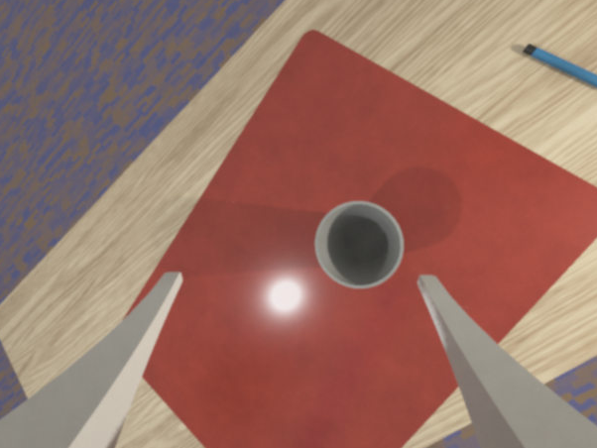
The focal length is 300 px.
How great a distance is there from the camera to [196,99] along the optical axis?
1.582 ft

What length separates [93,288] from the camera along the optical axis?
1.774 ft

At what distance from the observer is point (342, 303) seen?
0.409 meters

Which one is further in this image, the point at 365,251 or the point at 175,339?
the point at 175,339

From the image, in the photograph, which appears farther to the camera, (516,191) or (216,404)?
(216,404)

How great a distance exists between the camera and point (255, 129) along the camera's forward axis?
0.451 meters

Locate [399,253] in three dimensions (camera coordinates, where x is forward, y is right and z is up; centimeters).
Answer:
(29.2, 9.8, -2.8)

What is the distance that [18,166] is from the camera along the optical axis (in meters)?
1.746

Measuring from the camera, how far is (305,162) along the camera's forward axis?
1.400 ft

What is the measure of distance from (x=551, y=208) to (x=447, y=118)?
0.513ft

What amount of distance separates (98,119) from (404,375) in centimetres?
183.1

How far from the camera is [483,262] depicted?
1.182 ft

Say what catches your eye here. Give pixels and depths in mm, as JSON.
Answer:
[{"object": "cup", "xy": [359, 245], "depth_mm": 399}, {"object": "pen", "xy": [568, 67], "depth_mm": 331}]

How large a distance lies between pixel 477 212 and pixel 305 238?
0.218 metres

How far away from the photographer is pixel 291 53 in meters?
0.436

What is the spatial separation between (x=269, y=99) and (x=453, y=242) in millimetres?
322

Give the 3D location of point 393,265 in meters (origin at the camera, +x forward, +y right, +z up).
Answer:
(0.298, 0.094, -0.041)
